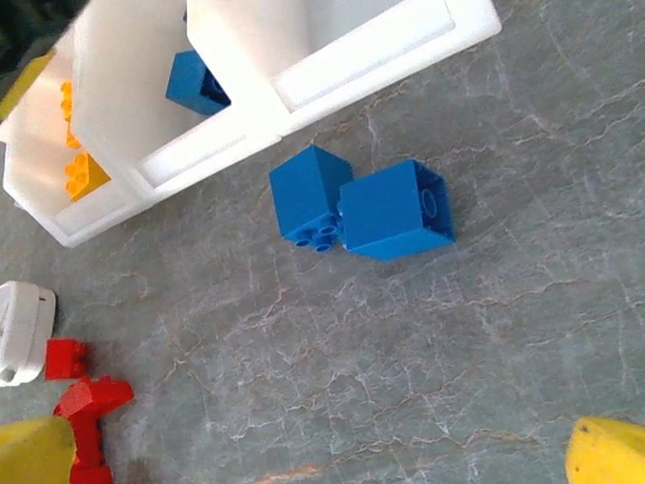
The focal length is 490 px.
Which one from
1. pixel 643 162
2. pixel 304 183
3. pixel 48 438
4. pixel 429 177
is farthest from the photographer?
pixel 304 183

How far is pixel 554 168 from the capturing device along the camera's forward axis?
0.659 ft

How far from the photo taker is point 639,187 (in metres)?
0.180

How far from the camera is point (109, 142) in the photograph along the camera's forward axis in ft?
1.014

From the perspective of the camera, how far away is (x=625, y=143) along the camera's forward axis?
0.186 meters

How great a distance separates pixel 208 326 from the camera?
0.318 meters

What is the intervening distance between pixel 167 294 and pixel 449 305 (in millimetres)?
216

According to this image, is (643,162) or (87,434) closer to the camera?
(643,162)

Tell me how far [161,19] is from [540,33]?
28.0 centimetres

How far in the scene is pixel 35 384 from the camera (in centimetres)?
46.3

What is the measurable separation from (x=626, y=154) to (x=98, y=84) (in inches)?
11.66

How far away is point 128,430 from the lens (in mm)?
356

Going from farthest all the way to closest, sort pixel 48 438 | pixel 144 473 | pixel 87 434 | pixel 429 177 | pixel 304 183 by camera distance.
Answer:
pixel 87 434 > pixel 144 473 > pixel 304 183 > pixel 429 177 > pixel 48 438

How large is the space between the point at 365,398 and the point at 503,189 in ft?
0.382

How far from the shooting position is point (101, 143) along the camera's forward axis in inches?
12.13

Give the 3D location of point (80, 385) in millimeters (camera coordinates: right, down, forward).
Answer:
(-175, 104, 348)

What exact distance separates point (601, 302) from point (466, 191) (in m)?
0.073

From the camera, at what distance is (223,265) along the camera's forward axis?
1.046 ft

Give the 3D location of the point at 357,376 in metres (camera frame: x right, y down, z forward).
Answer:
(0.017, 0.067, 0.242)

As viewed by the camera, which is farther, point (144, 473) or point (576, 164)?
point (144, 473)

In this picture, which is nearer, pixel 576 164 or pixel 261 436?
pixel 576 164

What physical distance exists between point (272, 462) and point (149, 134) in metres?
0.225

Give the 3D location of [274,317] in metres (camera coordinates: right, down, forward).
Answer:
(-0.028, 0.044, 0.284)
